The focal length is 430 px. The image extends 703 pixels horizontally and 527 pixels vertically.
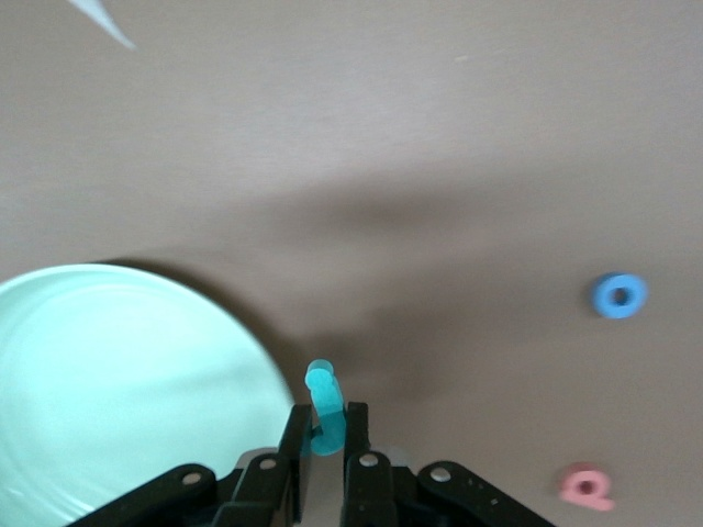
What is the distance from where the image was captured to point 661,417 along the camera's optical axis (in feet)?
0.825

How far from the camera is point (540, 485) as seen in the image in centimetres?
26.4

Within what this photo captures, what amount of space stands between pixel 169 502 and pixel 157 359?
15.6 cm

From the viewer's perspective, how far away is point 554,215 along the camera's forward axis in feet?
0.736

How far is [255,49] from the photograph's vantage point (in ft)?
0.679

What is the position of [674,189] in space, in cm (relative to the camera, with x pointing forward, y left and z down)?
(22.0, -16.7, -4.1)

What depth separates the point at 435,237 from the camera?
228mm

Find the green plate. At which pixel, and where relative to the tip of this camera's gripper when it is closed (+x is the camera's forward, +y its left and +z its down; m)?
[111,384], offset (0.080, 0.131, 0.005)

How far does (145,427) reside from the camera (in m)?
0.250

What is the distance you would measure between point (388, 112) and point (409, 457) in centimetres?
20.0

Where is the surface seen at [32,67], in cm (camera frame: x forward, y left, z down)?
(21.0, 16.0, -10.0)

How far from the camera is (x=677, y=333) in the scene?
0.239 m

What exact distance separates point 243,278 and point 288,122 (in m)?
0.086

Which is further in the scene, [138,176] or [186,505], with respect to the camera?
[138,176]

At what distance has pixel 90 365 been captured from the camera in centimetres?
24.1

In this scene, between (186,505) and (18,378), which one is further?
(18,378)

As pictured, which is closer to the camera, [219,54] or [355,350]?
[219,54]

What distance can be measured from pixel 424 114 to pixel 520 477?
0.732 feet
